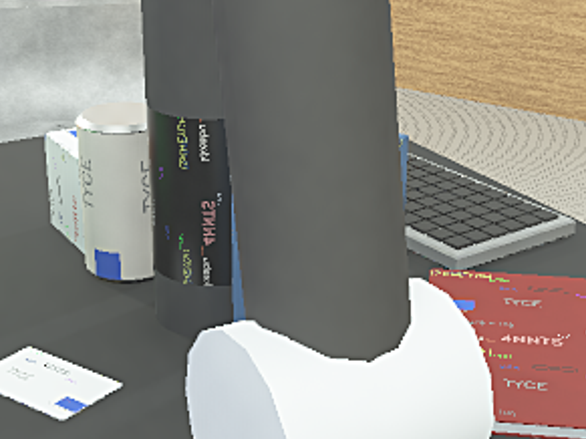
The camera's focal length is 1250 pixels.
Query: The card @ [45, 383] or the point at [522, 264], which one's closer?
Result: the card @ [45, 383]
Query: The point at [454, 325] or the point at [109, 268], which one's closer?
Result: the point at [454, 325]
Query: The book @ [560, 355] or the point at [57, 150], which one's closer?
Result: the book @ [560, 355]
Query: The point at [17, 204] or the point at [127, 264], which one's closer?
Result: the point at [127, 264]
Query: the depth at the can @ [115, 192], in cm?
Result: approximately 89.5 centimetres
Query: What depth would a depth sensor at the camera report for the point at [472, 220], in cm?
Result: approximately 100.0 centimetres
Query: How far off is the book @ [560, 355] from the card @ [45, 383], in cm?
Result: approximately 33.1 centimetres
